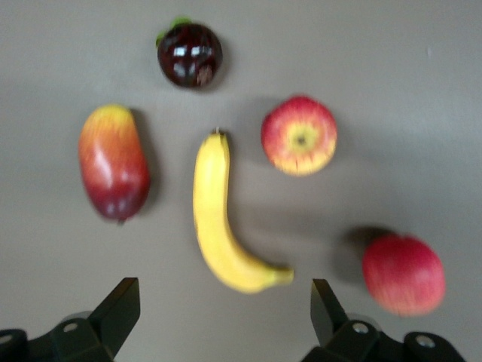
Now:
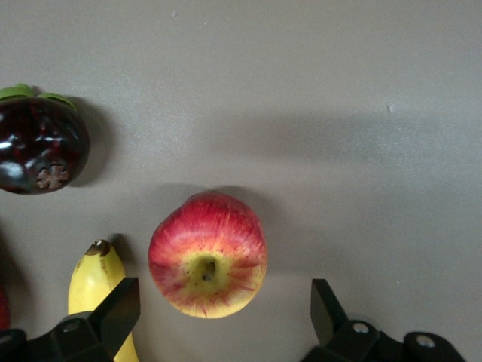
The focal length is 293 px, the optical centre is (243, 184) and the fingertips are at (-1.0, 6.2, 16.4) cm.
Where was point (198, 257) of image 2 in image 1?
[297, 129]
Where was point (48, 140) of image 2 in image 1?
[205, 51]
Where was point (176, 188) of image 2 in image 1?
[270, 100]
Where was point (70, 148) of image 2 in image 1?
[215, 59]
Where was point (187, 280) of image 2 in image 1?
[288, 143]
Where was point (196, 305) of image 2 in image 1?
[293, 159]
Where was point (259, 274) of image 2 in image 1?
[332, 145]
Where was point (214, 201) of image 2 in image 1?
[307, 99]
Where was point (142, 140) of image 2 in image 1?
[251, 64]
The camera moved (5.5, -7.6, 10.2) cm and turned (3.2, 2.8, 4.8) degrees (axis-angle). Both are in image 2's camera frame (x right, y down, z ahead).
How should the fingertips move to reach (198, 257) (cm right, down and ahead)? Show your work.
In image 1: (297, 129)
Lens distortion: small
With the camera's turn undone = (297, 129) rotated by (-3.2, -2.8, -4.8) degrees = (278, 142)
Disparity in y = 142 − 257 = -115 px
Pixels from centre = 142 − 184 = -42 px
Depth = (focal length × move down − pixels from centre × move ahead) ÷ disparity = (293 × (-7.6) − (-42) × 10.2) ÷ (-115) = (-2226.8 − (-428.4)) ÷ (-115) = -1798.4 ÷ (-115) = 15.6 cm
Right of the camera = (x − centre x) × depth ÷ focal length = (198 − 243) × 15.6 ÷ 293 = -2.4 cm
Down from the camera = (y − centre y) × depth ÷ focal length = (257 − 184) × 15.6 ÷ 293 = 3.9 cm
Offset = (right, down, depth) − fingertips = (-2.4, 3.9, 15.6) − (-1.0, 6.2, 16.4) = (-1.4, -2.3, -0.8) cm
Between the fingers? no
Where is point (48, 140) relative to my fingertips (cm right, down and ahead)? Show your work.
In image 1: (205, 51)
Lens distortion: small
With the camera's turn undone = (205, 51) rotated by (-3.2, -2.8, -4.8) degrees = (181, 73)
Disparity in x = 181 − 48 = 133 px
Pixels from centre = 181 − 243 = -62 px
Depth = (focal length × move right − pixels from centre × move ahead) ÷ disparity = (293 × 5.5 − (-62) × 10.2) ÷ 133 = (1611.5 − (-632.4)) ÷ 133 = 2243.9 ÷ 133 = 16.9 cm
Right of the camera = (x − centre x) × depth ÷ focal length = (48 − 243) × 16.9 ÷ 293 = -11.2 cm
Down from the camera = (y − centre y) × depth ÷ focal length = (140 − 184) × 16.9 ÷ 293 = -2.5 cm
Offset = (right, down, depth) − fingertips = (-11.2, -2.5, 16.9) − (-1.0, 6.2, 16.4) = (-10.2, -8.7, 0.5) cm
Between the fingers? no
